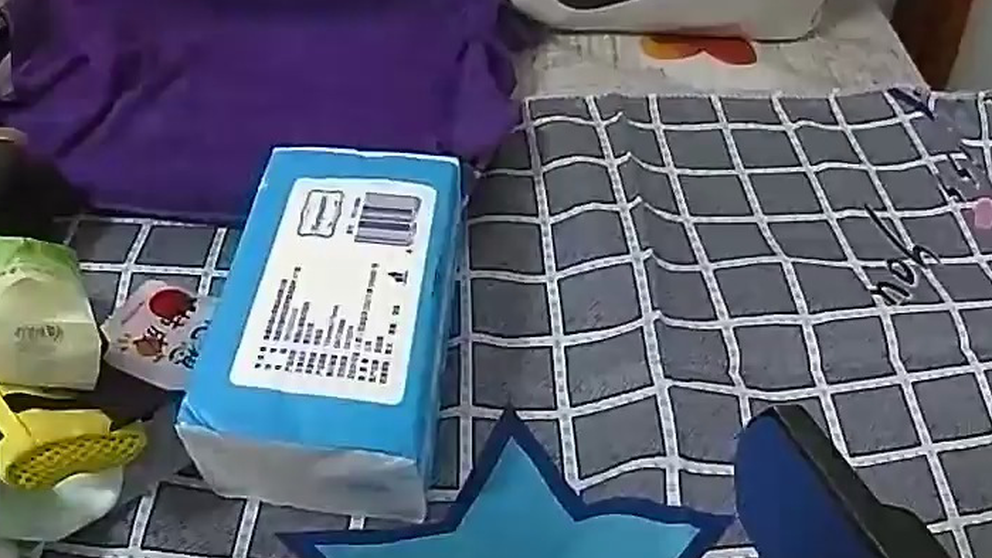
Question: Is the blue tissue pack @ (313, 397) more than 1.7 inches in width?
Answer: yep

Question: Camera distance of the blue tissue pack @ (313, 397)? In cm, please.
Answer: 30.4 centimeters

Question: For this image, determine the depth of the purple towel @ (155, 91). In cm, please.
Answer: 55.0 centimeters

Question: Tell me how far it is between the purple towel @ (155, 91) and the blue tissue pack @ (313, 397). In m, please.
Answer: 0.302 meters

